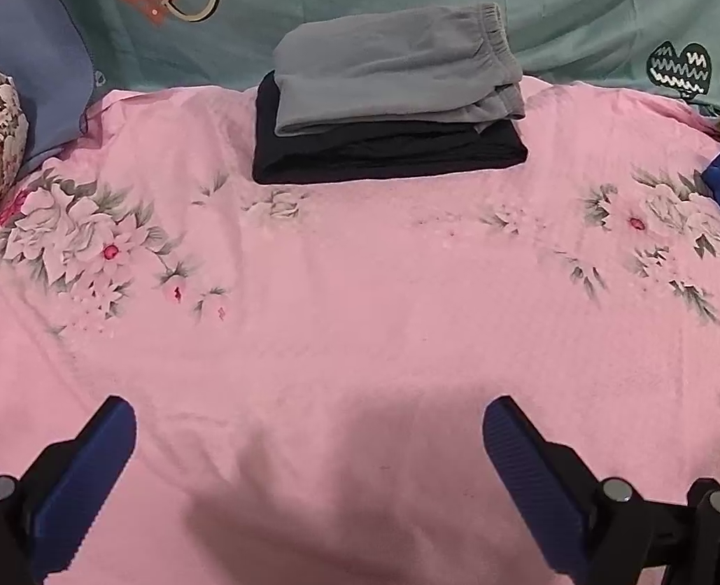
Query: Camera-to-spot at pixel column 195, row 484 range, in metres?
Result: 0.191 m
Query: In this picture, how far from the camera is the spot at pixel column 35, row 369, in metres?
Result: 0.233 m
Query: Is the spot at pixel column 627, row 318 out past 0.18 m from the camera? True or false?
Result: true
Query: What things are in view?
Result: Folded gray and black clothes, floral fabric, gripper fingers
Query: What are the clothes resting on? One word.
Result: Sheet
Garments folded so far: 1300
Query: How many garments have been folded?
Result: So far, 1300 garments have been folded.
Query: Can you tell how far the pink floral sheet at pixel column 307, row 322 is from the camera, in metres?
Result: 0.265 m
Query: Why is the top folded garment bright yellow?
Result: It isn't yellow; it's gray.
